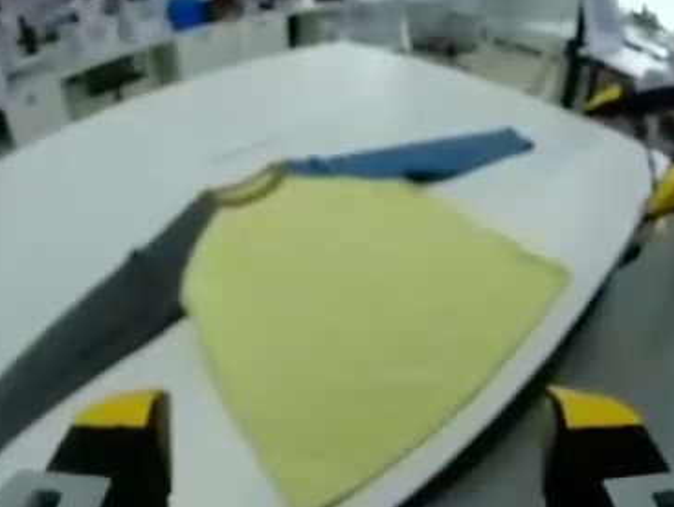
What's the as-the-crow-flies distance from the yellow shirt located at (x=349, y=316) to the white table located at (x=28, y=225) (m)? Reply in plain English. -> The straight-line distance between the yellow shirt located at (x=349, y=316) and the white table located at (x=28, y=225) is 0.596 meters.
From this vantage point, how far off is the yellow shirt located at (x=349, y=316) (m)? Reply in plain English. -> The z-distance from the camera to the yellow shirt located at (x=349, y=316) is 0.377 meters.
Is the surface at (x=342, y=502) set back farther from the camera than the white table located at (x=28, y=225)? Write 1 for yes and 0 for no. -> 0
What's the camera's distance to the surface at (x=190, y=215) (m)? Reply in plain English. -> The surface at (x=190, y=215) appears at a camera distance of 0.518 meters.
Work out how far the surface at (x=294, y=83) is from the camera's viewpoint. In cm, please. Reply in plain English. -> From the viewpoint of this photo, the surface at (x=294, y=83) is 93.9 centimeters away.
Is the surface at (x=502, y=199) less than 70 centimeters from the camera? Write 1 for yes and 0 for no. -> 1
